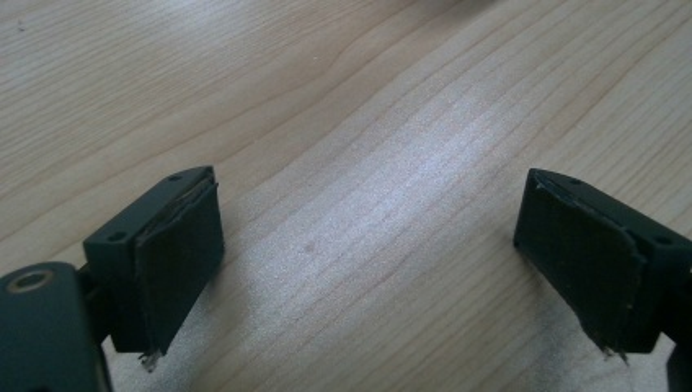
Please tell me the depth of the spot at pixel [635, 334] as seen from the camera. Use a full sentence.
From where the picture was taken, the spot at pixel [635, 334] is about 6.5 centimeters away.
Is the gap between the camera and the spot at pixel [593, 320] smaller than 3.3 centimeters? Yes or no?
No.
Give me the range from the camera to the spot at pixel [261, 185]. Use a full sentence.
Relative to the camera, the spot at pixel [261, 185] sits at a depth of 10.8 centimeters.
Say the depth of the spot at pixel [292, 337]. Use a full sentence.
The spot at pixel [292, 337] is at a depth of 9.1 centimeters.
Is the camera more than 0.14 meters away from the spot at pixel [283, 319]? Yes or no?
No.
